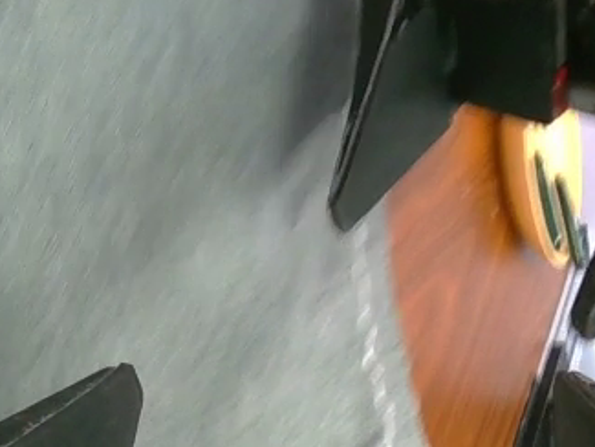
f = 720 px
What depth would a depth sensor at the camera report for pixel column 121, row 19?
Approx. 214 mm
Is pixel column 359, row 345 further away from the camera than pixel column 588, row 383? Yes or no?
Yes
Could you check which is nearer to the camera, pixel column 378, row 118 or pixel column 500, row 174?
Pixel column 378, row 118
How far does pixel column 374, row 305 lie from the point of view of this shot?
Approx. 324 mm
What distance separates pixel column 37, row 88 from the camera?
Approx. 186 mm
